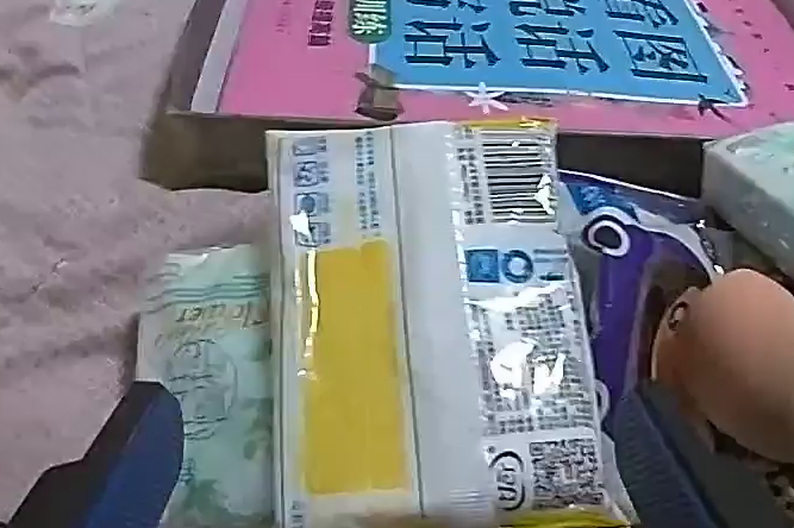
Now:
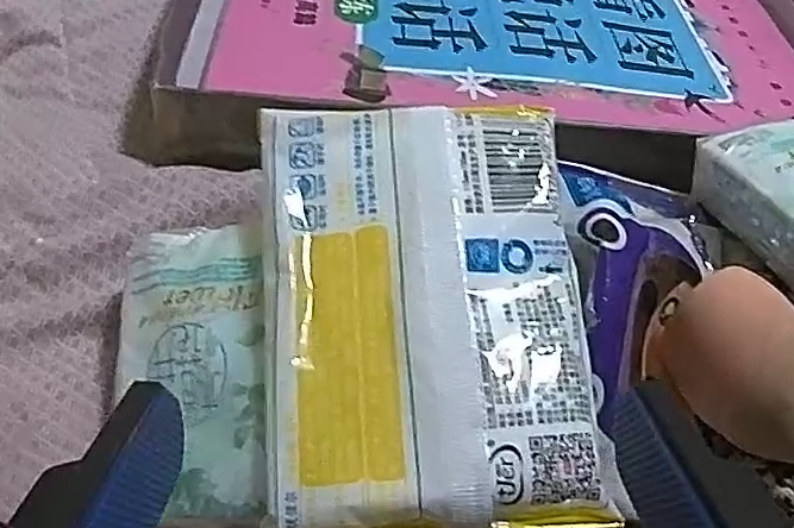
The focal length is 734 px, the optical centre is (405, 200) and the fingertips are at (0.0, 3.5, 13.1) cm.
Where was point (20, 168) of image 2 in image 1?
[42, 195]
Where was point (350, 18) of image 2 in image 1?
[363, 38]
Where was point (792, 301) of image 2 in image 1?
out of view
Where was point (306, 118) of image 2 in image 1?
[310, 137]
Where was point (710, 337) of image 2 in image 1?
[716, 340]
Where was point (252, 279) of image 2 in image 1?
[261, 296]
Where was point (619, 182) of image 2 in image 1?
[626, 189]
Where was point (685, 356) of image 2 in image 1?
[693, 359]
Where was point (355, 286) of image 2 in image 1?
[358, 299]
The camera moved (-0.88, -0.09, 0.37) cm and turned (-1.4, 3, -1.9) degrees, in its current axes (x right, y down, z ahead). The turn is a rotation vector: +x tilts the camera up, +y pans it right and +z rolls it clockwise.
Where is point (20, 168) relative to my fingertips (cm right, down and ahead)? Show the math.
Same point in image 1: (42, 195)
Lens distortion: too large to triangulate
Depth ~ 22.0 cm
Right of the camera ~ -12.8 cm
Down from the camera ~ -1.1 cm
From the fingertips = (right, down, depth) - fingertips = (-12.8, -1.1, 22.0) - (0.0, 3.5, 13.1) = (-12.8, -4.6, 8.9) cm
Between the fingers? no
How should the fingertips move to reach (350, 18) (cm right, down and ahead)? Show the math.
Same point in image 1: (363, 38)
Lens distortion: small
With the camera's turn undone = (363, 38) rotated by (1.4, -3, 1.9) degrees = (330, 16)
Parallax in x = 330 - 350 = -20 px
Pixels from centre = 330 - 405 = -75 px
Depth = (focal length * move right - pixels from centre * move ahead) / parallax = (734 * (-0.88) - (-75) * 0.37) / (-20) = (-645.92 - (-27.75)) / (-20) = -618.17 / (-20) = 30.9 cm
Right of the camera ~ -2.4 cm
Down from the camera ~ -7.9 cm
From the fingertips = (right, down, depth) - fingertips = (-2.4, -7.9, 30.9) - (0.0, 3.5, 13.1) = (-2.4, -11.4, 17.8) cm
Between the fingers? no
